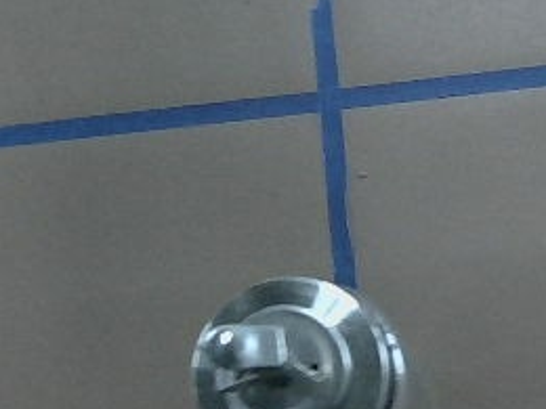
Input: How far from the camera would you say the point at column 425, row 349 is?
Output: 41.3 cm
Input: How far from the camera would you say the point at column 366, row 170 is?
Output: 43.9 cm
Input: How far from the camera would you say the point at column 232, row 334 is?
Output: 21.6 cm
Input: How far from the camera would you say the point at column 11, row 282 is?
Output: 45.4 cm
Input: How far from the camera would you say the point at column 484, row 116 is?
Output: 43.6 cm
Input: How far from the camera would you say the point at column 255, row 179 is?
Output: 44.7 cm
